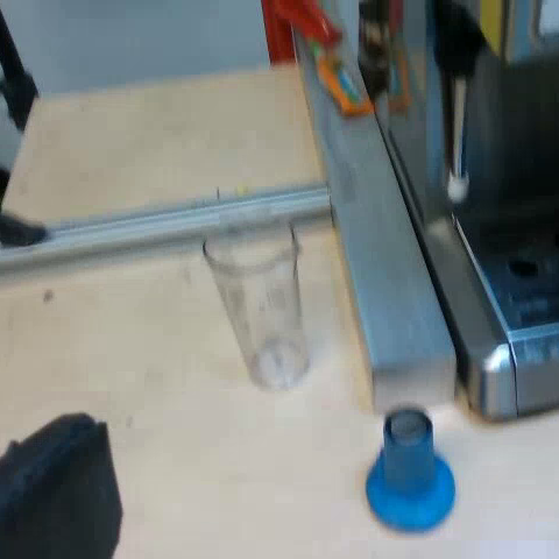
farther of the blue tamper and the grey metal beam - the grey metal beam
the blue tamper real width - 4.5 cm
